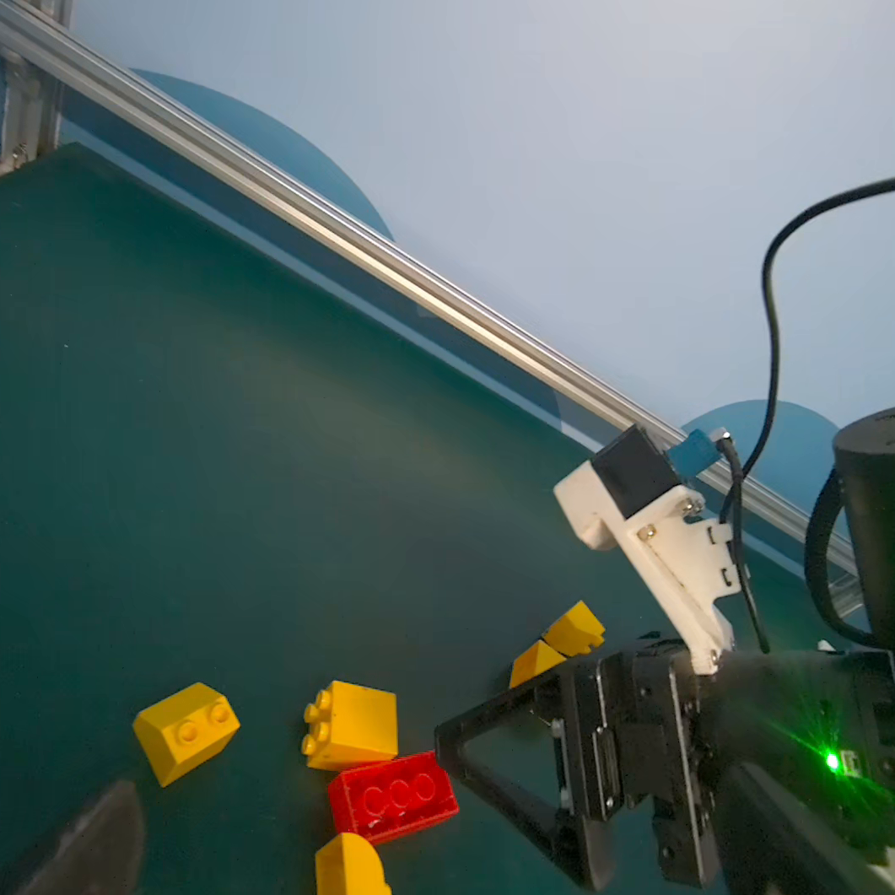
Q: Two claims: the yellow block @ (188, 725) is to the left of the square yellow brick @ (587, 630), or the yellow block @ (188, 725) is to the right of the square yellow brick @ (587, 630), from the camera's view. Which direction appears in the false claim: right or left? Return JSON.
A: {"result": "right"}
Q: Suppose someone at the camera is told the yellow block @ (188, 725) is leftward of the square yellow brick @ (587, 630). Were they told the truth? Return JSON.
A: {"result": "yes"}
